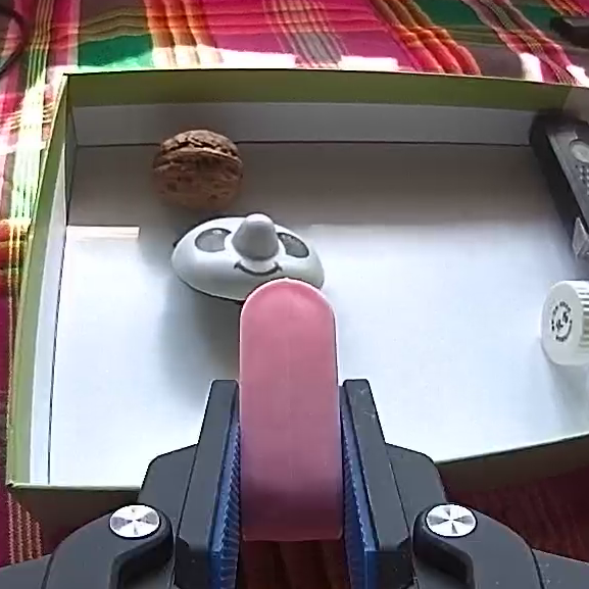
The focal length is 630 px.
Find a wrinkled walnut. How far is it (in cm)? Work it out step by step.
Location: (198, 169)
Endpoints: (153, 173), (242, 173)
Size in pixels = 242 − 153 = 89 px
Physical size ≈ 3.0 cm
Distance from the camera = focal length × physical size / size in pixels = 630 × 3.0 / 89 = 21.2 cm
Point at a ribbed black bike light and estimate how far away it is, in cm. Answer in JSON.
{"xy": [586, 185], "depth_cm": 22.0}
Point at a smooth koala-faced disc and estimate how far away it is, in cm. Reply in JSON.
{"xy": [247, 256], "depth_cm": 18.0}
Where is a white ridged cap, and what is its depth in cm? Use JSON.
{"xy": [584, 323], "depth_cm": 17.4}
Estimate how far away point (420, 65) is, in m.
0.303
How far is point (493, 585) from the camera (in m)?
0.066
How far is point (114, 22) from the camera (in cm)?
30.0
